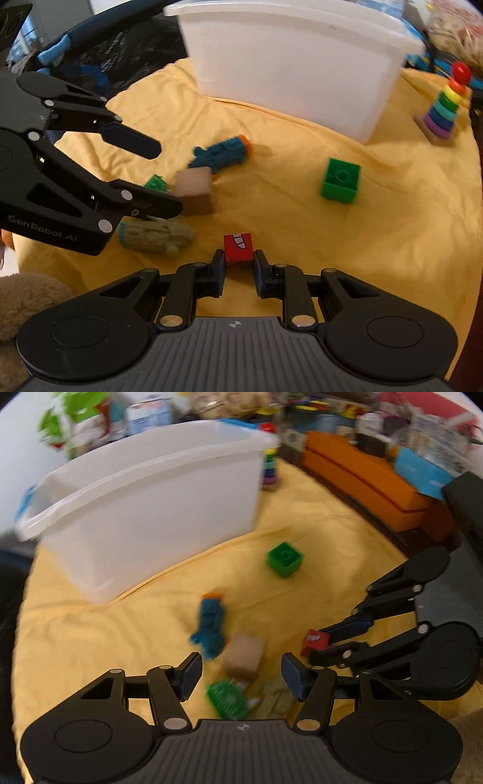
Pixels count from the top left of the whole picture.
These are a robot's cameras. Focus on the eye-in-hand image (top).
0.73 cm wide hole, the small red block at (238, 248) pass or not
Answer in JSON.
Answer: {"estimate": false}
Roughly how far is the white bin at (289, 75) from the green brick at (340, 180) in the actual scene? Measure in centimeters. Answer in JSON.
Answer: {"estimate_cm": 11.5}
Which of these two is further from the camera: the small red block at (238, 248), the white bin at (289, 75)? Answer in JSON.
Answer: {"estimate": "white bin"}
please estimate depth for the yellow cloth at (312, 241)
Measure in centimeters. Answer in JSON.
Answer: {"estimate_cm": 16.5}
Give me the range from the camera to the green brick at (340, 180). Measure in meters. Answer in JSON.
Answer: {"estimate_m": 0.173}
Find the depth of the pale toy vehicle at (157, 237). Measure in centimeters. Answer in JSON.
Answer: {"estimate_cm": 16.0}
